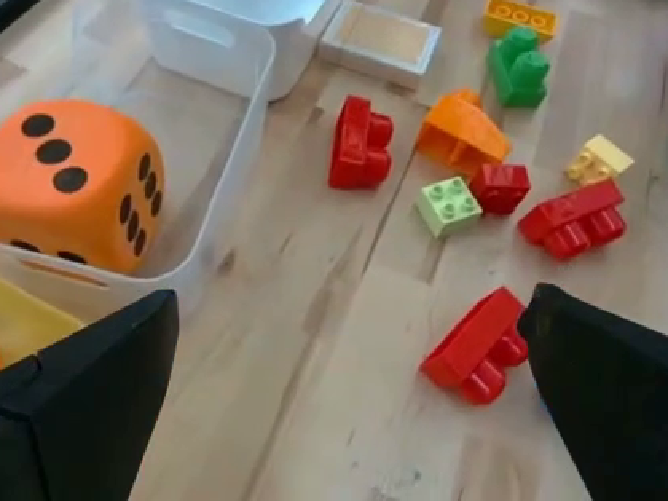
Ignoring left-right and up-down, how far ahead of the fingers along the gripper's pointing direction is the orange die at (77, 184)?
Options: 0.091 metres | 0.154 metres
0.154 metres
Is the orange die at (77, 184) located at the right of the gripper, in this picture?
Options: Yes | No
No
